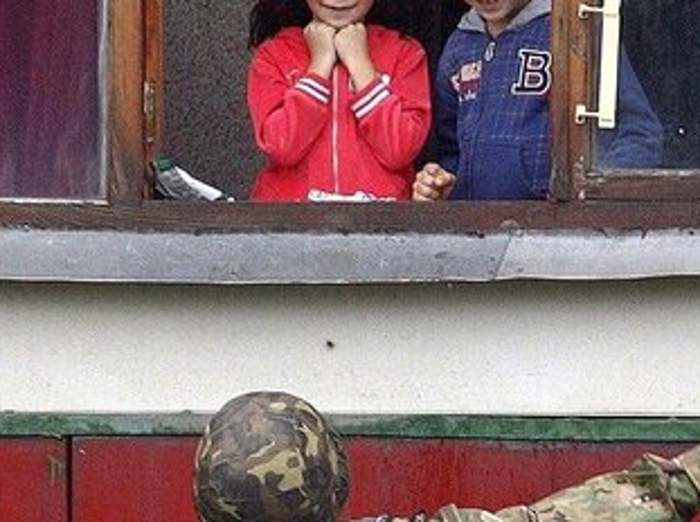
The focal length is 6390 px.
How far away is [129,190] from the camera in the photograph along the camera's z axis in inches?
448

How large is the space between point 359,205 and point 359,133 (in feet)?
2.01

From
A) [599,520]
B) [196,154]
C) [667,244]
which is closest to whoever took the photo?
[599,520]

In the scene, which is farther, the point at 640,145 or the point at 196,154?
the point at 196,154

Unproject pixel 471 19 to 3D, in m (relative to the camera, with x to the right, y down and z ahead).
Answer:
(0.23, -0.46, 12.11)

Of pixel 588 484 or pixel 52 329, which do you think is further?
pixel 52 329

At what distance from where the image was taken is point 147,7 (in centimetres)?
1148

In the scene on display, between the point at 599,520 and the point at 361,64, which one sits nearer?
the point at 599,520

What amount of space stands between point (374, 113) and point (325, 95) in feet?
0.33

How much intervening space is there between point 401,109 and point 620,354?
82cm

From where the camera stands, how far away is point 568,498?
9.32m

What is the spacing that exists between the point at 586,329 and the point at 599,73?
0.46 m

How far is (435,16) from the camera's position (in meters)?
14.1

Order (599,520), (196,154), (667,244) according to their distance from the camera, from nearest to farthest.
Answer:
1. (599,520)
2. (667,244)
3. (196,154)

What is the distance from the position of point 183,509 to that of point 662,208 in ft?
3.34

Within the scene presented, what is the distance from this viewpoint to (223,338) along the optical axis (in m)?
11.4

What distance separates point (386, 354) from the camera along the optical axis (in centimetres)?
1136

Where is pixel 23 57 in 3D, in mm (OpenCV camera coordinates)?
(-587, -367, 11509)

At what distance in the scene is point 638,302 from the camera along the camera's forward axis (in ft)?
37.1

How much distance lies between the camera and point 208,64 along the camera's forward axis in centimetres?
1437

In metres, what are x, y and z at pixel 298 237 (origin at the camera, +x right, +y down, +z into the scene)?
(-0.09, -0.04, 11.22)

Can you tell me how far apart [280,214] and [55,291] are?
44 cm

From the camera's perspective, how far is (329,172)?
11871mm
